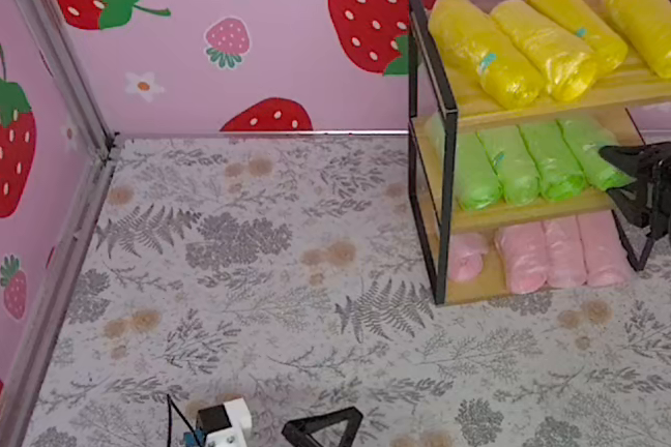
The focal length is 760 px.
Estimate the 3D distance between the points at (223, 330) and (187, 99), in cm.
41.2
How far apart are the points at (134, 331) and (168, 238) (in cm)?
15.4
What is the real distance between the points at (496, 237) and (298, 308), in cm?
28.9
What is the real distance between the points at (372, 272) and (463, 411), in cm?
24.0
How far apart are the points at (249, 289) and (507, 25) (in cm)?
51.4
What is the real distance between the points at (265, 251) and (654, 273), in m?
0.56
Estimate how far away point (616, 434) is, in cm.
91.7
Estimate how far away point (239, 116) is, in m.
1.24
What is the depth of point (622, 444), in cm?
90.7
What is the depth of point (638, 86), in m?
0.81
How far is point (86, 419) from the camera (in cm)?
93.0
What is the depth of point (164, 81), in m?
1.19
